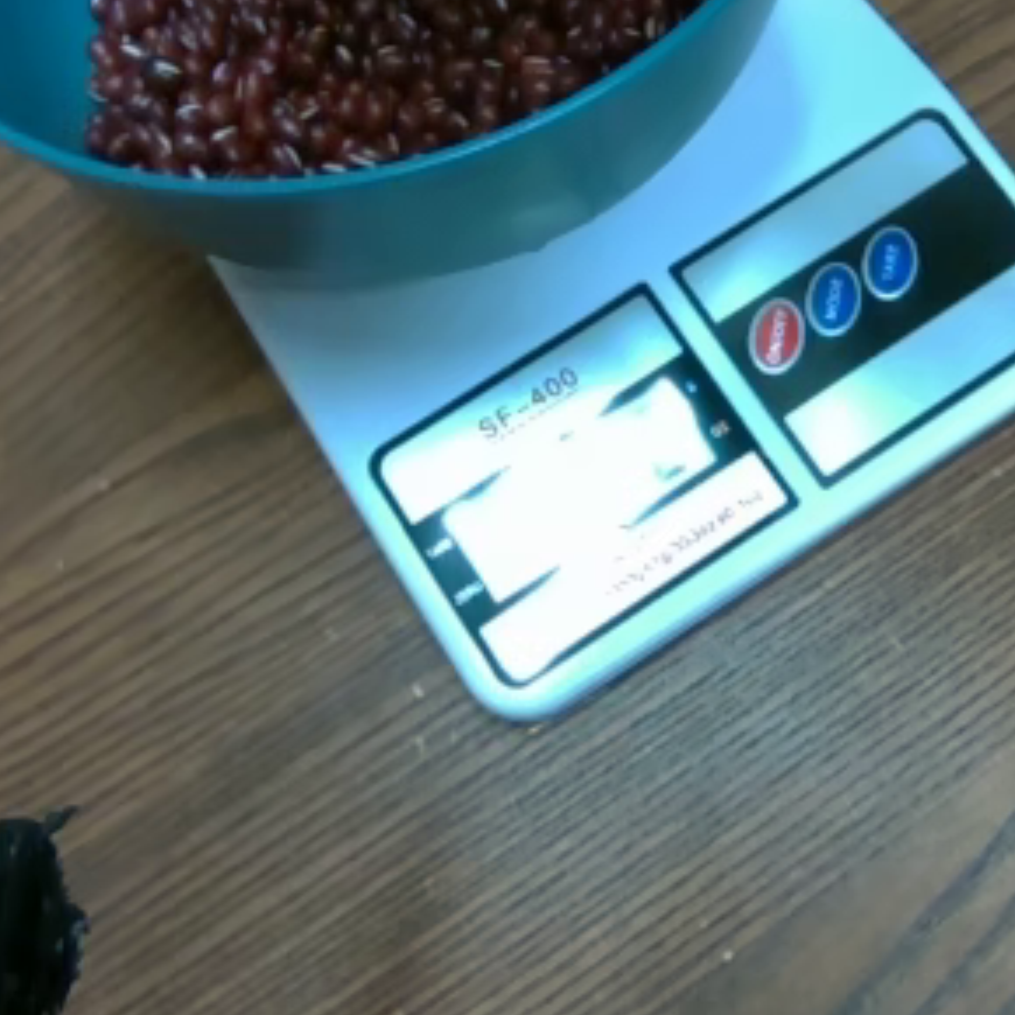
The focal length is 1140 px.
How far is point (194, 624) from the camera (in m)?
0.243
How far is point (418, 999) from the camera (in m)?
0.217
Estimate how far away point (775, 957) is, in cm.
21.4
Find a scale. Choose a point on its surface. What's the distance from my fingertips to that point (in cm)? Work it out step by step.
Where the fingertips would meet: pixel (615, 890), depth ~ 9.5 cm
Scale: pixel (617, 411), depth ~ 23.0 cm
Ahead = object depth - fingertip depth = 23.0 - 9.5 = 13.5 cm
Right of the fingertips ~ -0.1 cm
Down from the fingertips ~ -4.9 cm
Total distance = sqrt(ahead**2 + right**2 + down**2) = sqrt(13.5**2 + (-0.1)**2 + (-4.9)**2) = 14.4 cm
